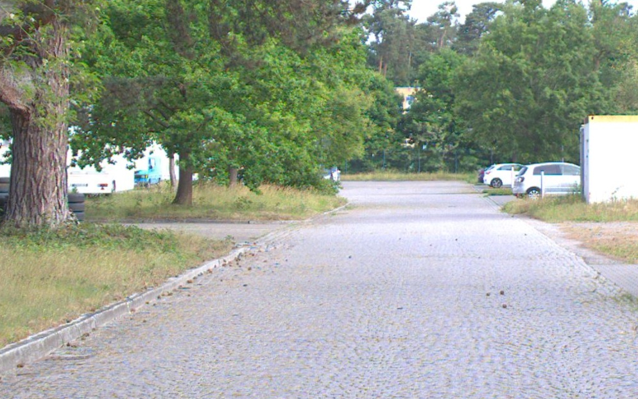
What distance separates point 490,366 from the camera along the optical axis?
56.0ft

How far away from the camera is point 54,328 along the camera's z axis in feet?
65.9

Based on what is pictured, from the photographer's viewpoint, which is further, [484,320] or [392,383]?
[484,320]

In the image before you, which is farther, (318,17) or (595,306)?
(318,17)

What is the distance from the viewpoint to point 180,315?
933 inches

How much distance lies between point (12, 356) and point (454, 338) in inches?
172

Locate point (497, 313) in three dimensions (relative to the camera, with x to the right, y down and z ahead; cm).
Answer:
(187, 119, 2300)

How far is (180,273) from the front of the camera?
96.1 ft

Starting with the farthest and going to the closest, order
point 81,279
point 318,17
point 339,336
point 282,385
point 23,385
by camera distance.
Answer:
point 318,17, point 81,279, point 339,336, point 23,385, point 282,385

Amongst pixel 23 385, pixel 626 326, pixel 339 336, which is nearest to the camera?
pixel 23 385

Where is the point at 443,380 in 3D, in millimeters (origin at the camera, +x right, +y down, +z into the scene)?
(901, 1302, 15922)

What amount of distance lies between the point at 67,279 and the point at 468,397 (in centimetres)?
1024

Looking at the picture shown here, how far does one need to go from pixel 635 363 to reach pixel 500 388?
279 centimetres

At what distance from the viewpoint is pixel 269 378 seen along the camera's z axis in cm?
1619

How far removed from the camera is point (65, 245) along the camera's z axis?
29.6m

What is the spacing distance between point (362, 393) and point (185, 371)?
98.0 inches

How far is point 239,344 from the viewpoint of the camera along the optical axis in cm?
1964

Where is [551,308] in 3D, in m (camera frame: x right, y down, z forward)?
(2.57, 1.19, 24.16)

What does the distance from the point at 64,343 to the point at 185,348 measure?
112 cm

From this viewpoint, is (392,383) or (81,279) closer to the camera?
(392,383)

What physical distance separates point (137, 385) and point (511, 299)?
34.1ft

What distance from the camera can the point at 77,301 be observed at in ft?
74.4

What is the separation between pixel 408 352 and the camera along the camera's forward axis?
18.4 meters
